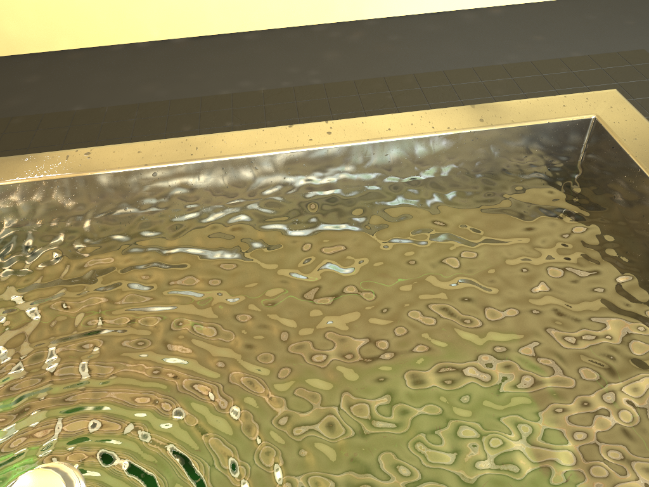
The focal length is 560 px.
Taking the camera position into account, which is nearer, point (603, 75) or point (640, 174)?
point (640, 174)

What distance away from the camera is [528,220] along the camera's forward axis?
111 centimetres

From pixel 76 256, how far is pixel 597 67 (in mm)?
2700

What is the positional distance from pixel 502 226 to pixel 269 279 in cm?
47

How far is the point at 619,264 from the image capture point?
1.01 meters

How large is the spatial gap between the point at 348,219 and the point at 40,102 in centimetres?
238

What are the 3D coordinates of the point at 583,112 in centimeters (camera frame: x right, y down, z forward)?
(54, -26, 118)

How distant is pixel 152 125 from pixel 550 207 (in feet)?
6.65

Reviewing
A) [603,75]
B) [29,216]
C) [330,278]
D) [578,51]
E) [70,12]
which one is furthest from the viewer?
[70,12]

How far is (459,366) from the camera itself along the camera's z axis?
87 centimetres

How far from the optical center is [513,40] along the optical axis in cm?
311

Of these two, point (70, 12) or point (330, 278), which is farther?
point (70, 12)

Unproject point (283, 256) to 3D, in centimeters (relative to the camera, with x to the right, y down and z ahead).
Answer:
(-8, 4, 107)

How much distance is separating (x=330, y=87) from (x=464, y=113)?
5.65ft

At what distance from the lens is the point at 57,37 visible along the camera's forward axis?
3264 mm

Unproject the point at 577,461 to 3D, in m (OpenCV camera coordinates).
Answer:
(0.34, 0.31, 0.76)

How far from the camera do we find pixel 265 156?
1135 millimetres

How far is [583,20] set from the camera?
3250 mm

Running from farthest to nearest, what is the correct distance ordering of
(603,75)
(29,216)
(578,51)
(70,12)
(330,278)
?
(70,12)
(578,51)
(603,75)
(29,216)
(330,278)

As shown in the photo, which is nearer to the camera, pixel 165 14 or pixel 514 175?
pixel 514 175

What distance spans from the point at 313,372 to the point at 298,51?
2.58 metres

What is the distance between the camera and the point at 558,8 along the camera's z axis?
134 inches

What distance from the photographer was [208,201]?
119 centimetres
